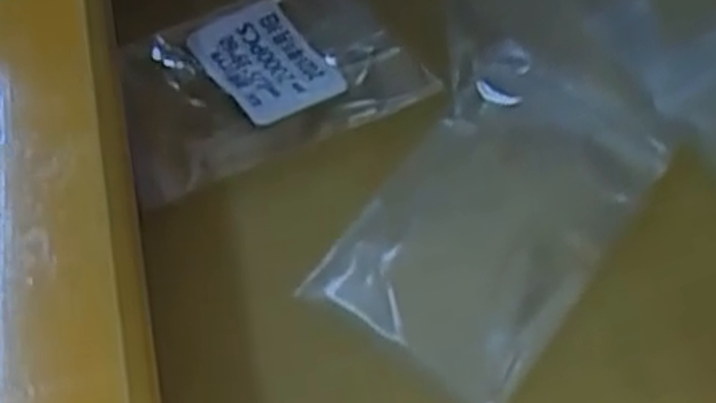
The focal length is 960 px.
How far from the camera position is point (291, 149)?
0.17 metres

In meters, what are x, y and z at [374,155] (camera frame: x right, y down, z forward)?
(0.003, -0.008, 0.174)

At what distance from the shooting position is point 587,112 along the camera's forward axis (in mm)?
177

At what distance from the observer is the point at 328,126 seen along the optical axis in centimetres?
17.7

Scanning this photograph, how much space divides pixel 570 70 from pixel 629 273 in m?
0.04

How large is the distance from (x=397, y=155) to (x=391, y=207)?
1.1 cm

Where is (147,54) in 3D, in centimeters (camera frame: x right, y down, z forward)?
(-4.1, -2.9, 18.8)

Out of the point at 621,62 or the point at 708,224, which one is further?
the point at 621,62

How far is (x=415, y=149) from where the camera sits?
174mm

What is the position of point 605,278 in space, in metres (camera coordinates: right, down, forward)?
(0.040, 0.012, 0.157)

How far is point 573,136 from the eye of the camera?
175 millimetres

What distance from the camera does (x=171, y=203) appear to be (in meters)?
0.17

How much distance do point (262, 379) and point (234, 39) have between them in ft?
0.23

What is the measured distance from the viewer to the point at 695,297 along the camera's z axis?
15.6 centimetres

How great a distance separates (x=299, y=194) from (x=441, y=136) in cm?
2.8

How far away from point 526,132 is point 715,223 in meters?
0.04

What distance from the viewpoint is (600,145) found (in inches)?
6.85

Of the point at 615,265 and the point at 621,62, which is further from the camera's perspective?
the point at 621,62

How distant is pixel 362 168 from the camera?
0.17m

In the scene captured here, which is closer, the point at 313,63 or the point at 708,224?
the point at 708,224

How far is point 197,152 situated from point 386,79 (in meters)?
0.04
